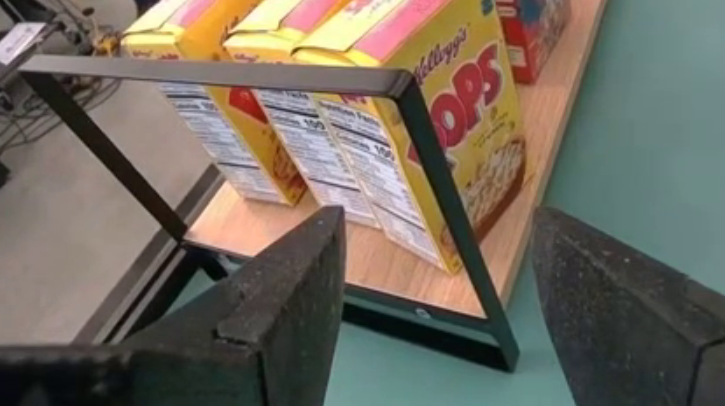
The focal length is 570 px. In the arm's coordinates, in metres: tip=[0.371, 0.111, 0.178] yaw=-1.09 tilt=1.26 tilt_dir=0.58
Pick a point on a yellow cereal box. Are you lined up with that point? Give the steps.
Yellow cereal box: pixel (415, 27)
Spot straight below the gripper: below the image
Gap right in the image: about -0.005 m
Gap up in the image: about 0.103 m
Image right, in the arm's axes = (cos(yaw), sin(yaw)) = (cos(-1.09), sin(-1.09)) = (0.462, -0.887)
Image up, in the arm's axes = (-sin(yaw), cos(yaw)) = (0.887, 0.462)
Move = gap right * image right + gap up * image up = -0.005 * (0.462, -0.887) + 0.103 * (0.887, 0.462) = (0.089, 0.052) m
Goal = tip + move = (0.371, 0.111) + (0.089, 0.052) = (0.460, 0.163) m
Length of the move = sqrt(0.089^2 + 0.052^2) = 0.103 m
Lined up (within 0.02 m)? 0.103 >= 0.02, so no
